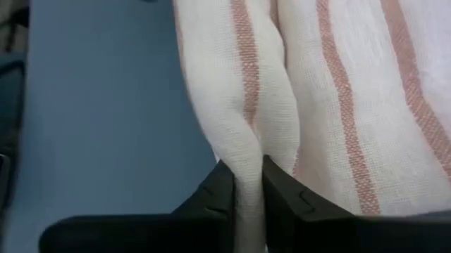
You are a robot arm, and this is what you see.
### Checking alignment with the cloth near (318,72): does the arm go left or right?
Right.

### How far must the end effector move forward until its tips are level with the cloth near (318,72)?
~0.038 m.

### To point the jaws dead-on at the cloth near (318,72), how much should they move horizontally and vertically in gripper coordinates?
0.042 m to the right and 0.039 m up.

